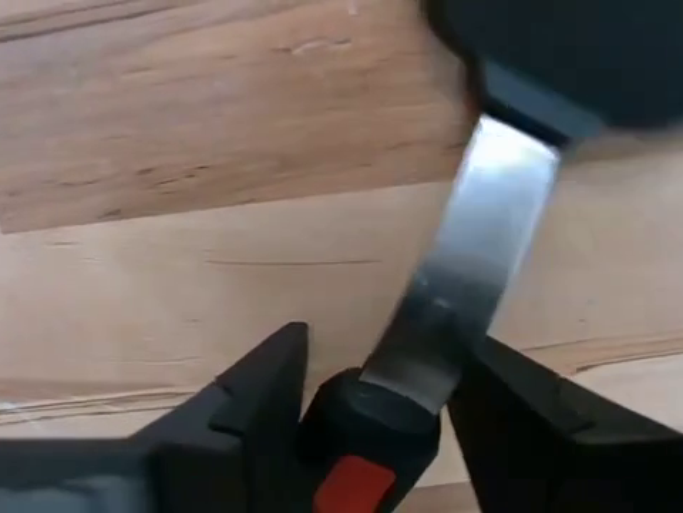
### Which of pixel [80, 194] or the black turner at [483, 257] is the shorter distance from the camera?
the black turner at [483, 257]

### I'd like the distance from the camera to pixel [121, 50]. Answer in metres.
~0.09 metres

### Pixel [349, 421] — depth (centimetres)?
~8 centimetres

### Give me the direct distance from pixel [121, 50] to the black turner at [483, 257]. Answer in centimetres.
~8 centimetres

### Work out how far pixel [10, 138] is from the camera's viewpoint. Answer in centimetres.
~9 centimetres

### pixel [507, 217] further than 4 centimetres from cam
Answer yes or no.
yes

